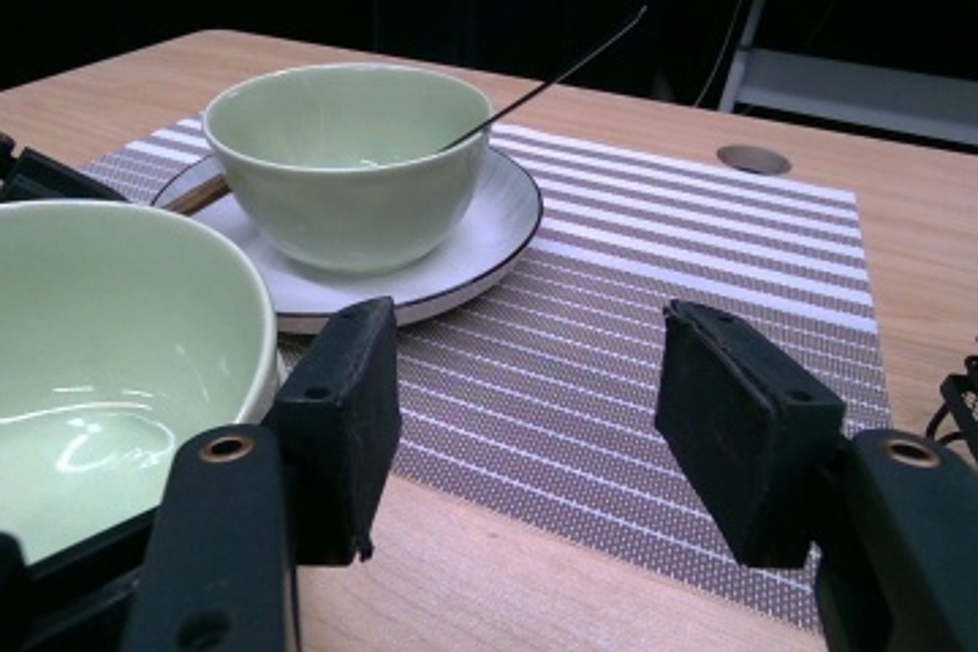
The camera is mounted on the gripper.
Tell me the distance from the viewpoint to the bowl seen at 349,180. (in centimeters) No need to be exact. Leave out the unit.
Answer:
21
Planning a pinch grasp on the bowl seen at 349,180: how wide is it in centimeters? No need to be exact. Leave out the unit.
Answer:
10
